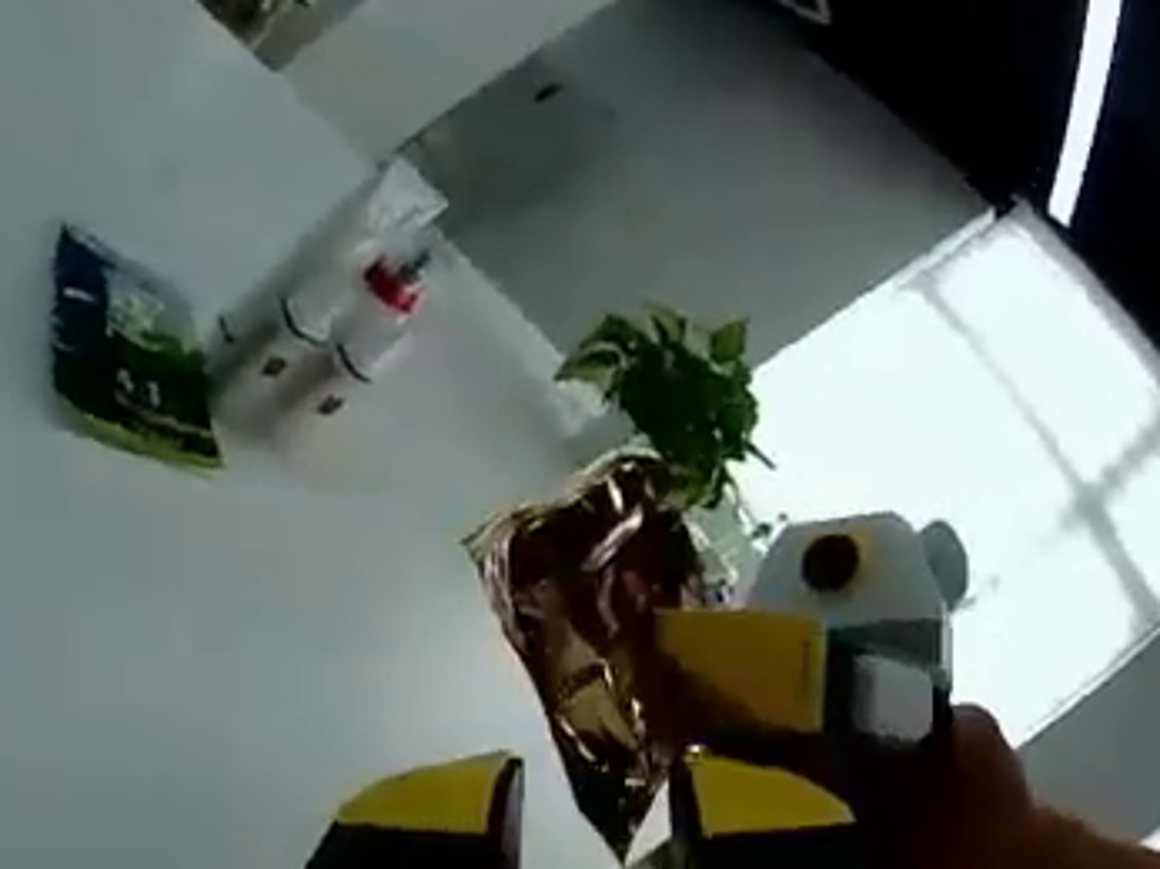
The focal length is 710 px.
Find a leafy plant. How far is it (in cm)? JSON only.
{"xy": [666, 372], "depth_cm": 117.6}
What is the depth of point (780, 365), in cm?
272.7
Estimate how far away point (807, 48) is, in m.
3.074
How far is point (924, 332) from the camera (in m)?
2.544
